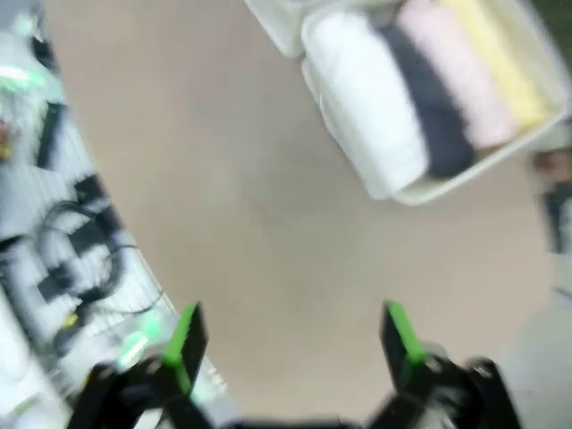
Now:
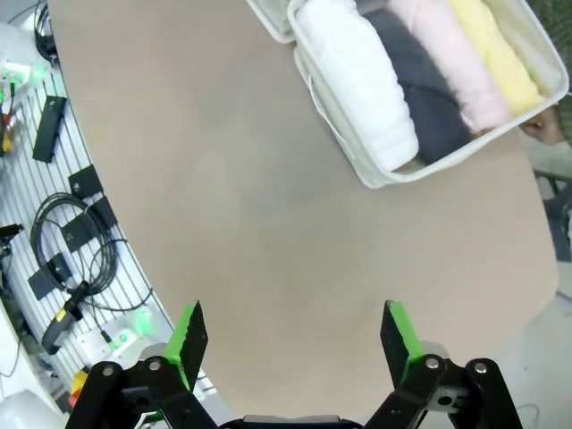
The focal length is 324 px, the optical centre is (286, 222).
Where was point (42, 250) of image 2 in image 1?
[50, 257]
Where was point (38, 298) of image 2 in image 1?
[48, 304]
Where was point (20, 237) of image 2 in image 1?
[26, 245]
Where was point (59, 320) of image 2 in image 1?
[70, 324]
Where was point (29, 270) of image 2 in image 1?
[37, 276]
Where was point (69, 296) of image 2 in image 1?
[80, 301]
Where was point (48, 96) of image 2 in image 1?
[49, 104]
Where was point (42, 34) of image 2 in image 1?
[41, 40]
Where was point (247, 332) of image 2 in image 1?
[259, 336]
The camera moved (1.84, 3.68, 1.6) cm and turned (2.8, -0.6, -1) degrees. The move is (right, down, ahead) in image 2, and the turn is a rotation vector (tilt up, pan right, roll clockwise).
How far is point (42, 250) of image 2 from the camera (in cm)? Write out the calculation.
Match in image 1: (50, 257)
Lens distortion: too large to triangulate
Estimated depth ~ 59.1 cm
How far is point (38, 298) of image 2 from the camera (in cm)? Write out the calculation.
Match in image 1: (48, 304)
Lens distortion: too large to triangulate
Estimated depth ~ 60.1 cm
